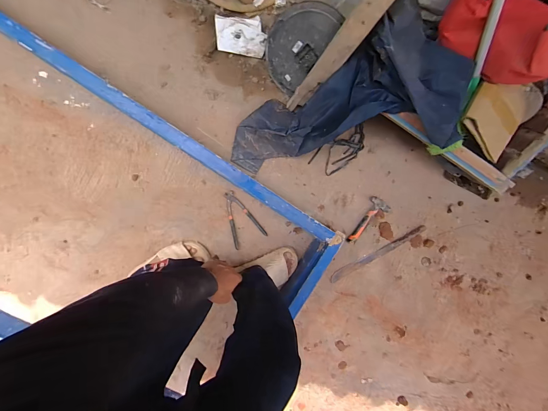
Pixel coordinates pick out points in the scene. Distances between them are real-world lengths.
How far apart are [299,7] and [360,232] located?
801mm

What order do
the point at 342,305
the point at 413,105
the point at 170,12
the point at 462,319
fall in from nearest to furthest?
the point at 413,105, the point at 170,12, the point at 342,305, the point at 462,319

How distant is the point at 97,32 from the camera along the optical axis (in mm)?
924

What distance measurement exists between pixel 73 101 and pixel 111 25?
0.283 metres

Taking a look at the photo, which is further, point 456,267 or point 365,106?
point 456,267

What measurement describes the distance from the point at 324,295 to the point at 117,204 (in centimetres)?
86.0

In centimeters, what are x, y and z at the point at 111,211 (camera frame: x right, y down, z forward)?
(-58.3, 2.2, 99.5)

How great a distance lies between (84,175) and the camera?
967mm

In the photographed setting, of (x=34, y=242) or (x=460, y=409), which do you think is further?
(x=460, y=409)

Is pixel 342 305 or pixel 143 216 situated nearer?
pixel 143 216

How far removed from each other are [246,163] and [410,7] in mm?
643

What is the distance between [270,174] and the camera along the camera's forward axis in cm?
104.8

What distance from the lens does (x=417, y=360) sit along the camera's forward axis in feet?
4.139

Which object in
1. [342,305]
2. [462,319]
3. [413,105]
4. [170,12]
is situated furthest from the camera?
[462,319]

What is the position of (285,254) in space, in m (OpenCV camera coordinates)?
(0.043, 0.186, 1.060)

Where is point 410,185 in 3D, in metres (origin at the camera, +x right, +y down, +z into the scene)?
(0.549, -0.079, 1.115)

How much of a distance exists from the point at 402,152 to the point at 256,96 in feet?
1.976

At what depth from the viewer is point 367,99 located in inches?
31.63

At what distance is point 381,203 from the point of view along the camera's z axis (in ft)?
3.596

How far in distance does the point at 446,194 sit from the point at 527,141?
12.42 inches

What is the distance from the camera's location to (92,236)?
996mm

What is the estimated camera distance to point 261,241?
1.069 m

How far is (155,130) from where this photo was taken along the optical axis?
0.850m
